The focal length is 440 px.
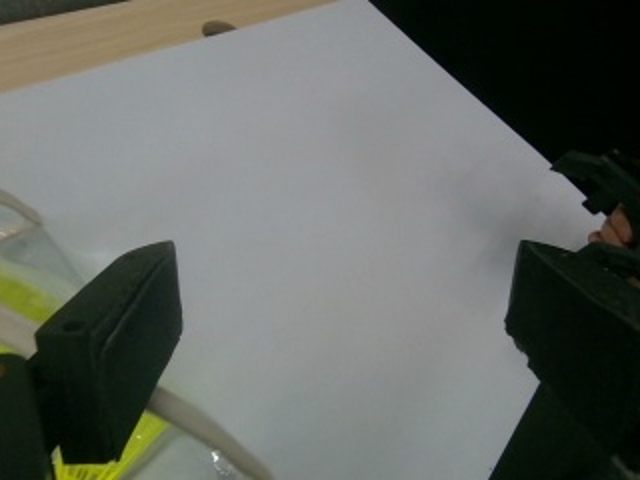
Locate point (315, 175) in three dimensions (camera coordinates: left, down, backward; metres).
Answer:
(0.006, -0.066, -0.438)

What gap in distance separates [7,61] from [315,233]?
328 mm

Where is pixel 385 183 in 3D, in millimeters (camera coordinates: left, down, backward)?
(-69, -61, -470)

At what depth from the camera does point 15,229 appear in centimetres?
29.8

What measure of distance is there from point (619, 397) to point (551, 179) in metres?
0.593

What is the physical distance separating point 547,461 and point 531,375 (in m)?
0.074

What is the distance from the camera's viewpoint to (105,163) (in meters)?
0.357

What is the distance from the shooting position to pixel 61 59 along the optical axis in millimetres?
416

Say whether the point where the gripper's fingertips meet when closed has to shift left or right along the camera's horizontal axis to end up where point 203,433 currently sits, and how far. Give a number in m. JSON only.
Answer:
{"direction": "left", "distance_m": 0.082}

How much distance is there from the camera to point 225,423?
11.54 inches

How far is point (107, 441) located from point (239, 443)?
0.251 metres

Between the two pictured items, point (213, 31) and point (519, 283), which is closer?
point (519, 283)

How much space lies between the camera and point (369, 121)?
20.16 inches

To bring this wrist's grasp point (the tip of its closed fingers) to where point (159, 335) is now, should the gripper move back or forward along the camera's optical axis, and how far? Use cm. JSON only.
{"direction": "back", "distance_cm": 3.3}

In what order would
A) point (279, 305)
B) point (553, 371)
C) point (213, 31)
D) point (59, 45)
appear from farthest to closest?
1. point (213, 31)
2. point (59, 45)
3. point (279, 305)
4. point (553, 371)

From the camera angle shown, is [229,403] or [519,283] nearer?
[519,283]

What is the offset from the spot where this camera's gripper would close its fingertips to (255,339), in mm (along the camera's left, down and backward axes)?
(55, 68, -217)

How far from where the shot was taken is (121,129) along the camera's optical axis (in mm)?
379

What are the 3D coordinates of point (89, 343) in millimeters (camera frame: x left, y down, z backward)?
(33, 15, -60)

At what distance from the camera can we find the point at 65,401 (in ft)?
0.201

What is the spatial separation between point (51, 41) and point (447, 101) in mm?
473

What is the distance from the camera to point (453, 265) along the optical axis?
0.447m

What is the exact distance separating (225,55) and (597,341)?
486mm

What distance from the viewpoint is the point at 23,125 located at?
0.345 metres

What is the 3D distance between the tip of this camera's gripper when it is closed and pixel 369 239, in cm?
31.2

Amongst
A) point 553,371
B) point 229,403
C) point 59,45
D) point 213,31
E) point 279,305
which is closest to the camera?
point 553,371

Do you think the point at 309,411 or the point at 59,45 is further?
the point at 59,45
